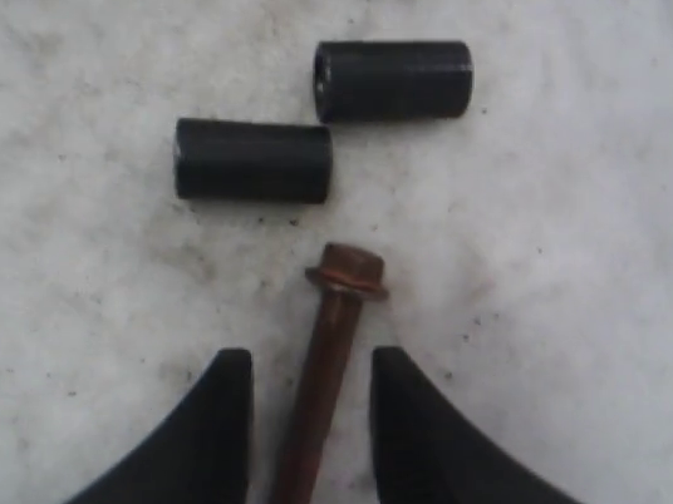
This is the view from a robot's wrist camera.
Relative to the camera, pixel column 224, row 83 sits at a depth of 0.142 meters.
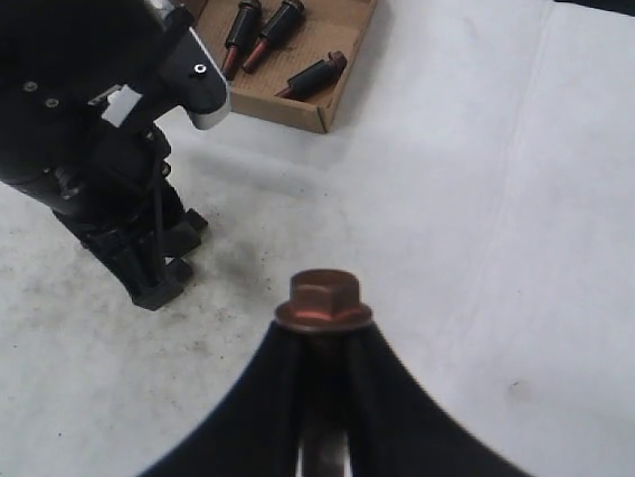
Relative to the camera, pixel column 64, row 342 sits at a depth of 0.404 meters.
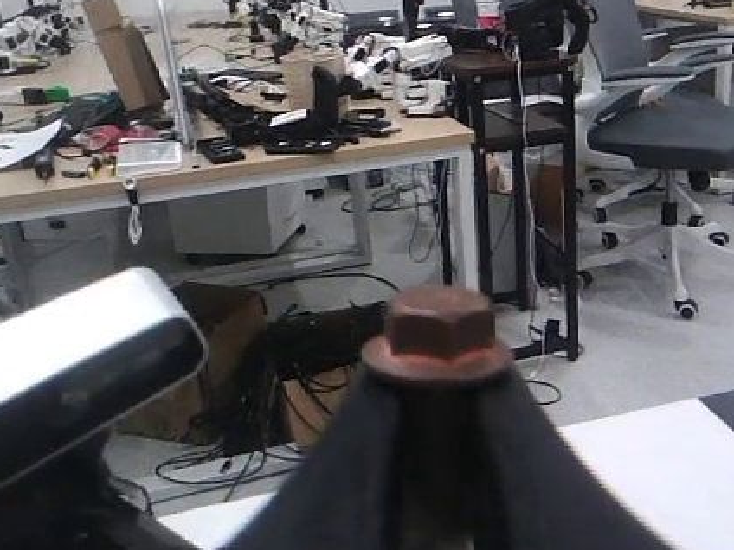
Relative to the camera, pixel column 175, row 452 sits at a depth of 2.090 meters.
